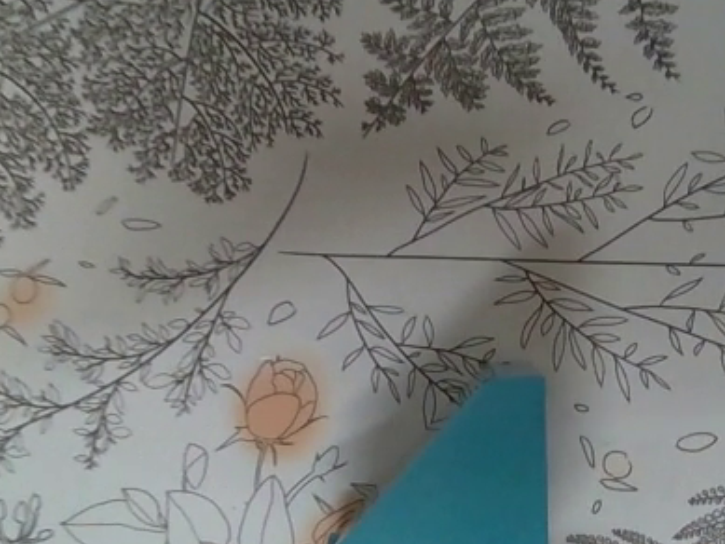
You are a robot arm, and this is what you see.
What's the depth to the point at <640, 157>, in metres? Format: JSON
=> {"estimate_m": 0.153}
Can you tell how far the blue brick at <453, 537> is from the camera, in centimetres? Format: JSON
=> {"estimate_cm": 12.5}
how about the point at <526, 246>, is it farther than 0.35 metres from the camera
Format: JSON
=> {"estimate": false}
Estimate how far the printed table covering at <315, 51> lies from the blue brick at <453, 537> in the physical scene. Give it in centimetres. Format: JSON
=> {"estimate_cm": 10.6}
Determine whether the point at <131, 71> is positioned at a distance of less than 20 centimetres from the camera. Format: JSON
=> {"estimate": true}
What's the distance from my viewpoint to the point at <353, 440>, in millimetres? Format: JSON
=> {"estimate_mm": 159}
